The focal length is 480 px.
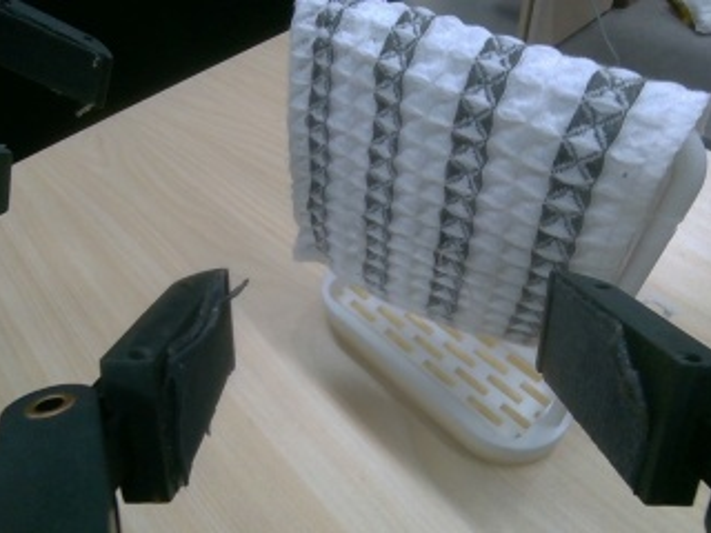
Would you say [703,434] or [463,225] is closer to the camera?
[703,434]

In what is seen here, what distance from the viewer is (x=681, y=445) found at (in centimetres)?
6.5

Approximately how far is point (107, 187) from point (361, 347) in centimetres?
29.2

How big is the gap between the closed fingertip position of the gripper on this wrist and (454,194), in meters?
0.07

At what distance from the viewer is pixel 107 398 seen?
5.4cm

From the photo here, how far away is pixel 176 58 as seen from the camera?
3.469 ft

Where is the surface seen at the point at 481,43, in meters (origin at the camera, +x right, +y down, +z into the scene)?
(0.037, -0.067, 0.145)

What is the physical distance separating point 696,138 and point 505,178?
49 mm

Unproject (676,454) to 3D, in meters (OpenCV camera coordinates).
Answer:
(0.043, 0.025, 0.066)

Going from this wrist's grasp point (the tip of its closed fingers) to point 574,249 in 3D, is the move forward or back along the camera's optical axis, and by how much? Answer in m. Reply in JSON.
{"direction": "forward", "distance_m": 0.039}

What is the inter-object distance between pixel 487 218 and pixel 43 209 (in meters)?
0.41

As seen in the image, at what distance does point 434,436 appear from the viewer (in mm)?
266

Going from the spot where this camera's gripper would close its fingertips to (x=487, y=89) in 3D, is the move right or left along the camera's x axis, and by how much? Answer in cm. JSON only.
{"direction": "right", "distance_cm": 3.3}

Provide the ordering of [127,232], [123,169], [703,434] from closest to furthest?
[703,434], [127,232], [123,169]

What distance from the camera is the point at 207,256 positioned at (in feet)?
1.20

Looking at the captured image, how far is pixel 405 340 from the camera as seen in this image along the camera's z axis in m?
0.29

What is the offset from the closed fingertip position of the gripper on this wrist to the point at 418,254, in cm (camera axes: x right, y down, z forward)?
(2.0, -1.2, 8.6)

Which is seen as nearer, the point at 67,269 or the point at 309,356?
the point at 309,356

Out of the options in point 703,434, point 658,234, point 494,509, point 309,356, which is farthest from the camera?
point 309,356

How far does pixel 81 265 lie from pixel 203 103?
229 millimetres

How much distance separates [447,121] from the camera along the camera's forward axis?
154 millimetres

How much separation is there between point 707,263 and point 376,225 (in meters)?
0.26

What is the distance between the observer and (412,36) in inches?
6.12

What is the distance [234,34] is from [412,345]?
1144 mm

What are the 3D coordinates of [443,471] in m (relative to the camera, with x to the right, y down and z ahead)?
(0.046, 0.108, 0.254)

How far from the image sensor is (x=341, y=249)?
9.01 inches
